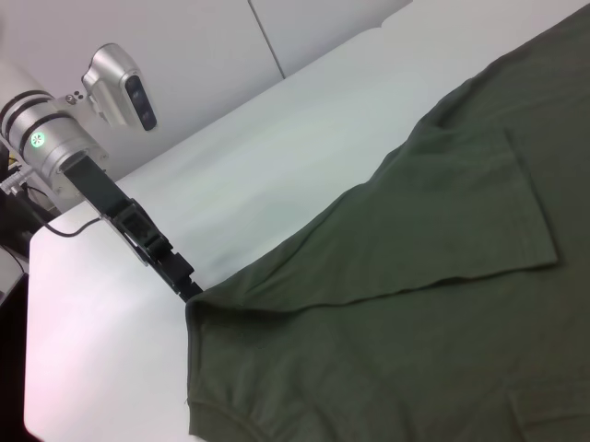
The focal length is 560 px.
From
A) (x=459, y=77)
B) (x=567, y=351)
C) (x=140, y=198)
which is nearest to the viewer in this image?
(x=567, y=351)

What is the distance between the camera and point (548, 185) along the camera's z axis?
42.9cm

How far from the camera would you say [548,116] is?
0.498 m

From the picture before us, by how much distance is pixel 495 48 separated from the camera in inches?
25.38

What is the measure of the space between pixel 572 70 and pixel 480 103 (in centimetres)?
8.6

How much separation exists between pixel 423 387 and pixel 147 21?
25.51 inches

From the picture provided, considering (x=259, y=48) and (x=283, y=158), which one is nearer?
(x=283, y=158)

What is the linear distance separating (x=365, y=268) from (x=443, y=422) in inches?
5.92

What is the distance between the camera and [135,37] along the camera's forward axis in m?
0.783

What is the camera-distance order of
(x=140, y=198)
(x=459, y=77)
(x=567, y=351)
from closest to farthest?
(x=567, y=351) < (x=459, y=77) < (x=140, y=198)

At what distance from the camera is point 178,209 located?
67.5cm

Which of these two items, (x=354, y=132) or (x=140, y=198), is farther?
(x=140, y=198)

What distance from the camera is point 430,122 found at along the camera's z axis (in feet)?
1.812

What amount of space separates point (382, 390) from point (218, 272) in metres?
0.233

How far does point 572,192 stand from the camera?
41.2 centimetres

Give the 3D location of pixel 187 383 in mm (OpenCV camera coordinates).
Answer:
(-85, 122, 426)

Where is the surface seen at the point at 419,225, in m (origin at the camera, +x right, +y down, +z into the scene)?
(0.097, 0.001, 0.454)

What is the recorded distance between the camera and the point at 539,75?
557mm

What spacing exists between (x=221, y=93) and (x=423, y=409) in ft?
2.126

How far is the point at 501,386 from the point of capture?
1.048ft

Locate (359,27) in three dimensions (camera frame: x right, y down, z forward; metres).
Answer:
(0.094, -0.314, 0.898)

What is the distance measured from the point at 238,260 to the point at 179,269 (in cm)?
7.3

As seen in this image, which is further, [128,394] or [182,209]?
[182,209]
